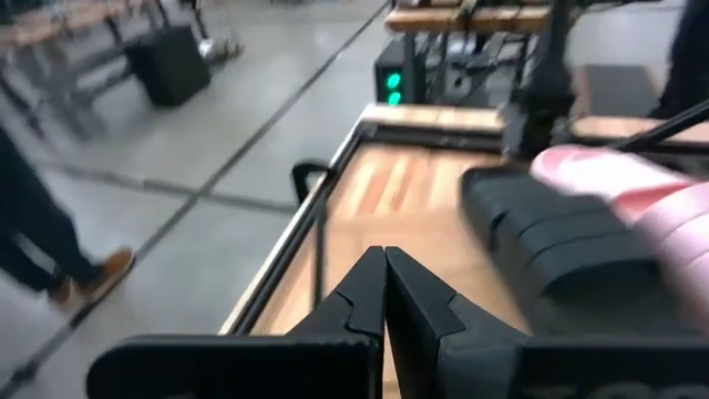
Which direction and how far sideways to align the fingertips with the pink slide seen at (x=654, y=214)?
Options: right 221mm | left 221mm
right 221mm
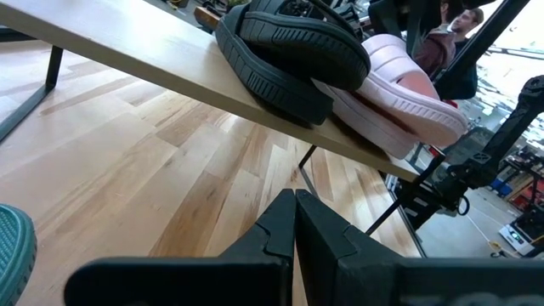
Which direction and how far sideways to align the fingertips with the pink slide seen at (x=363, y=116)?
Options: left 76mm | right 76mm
right 76mm
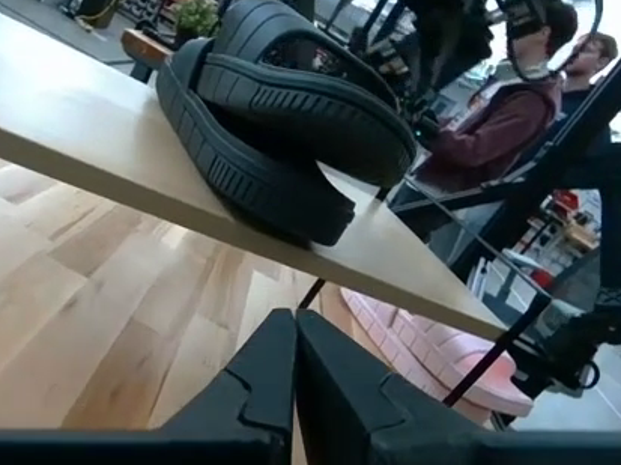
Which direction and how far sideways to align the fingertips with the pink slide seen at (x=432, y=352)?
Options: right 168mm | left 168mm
right 168mm
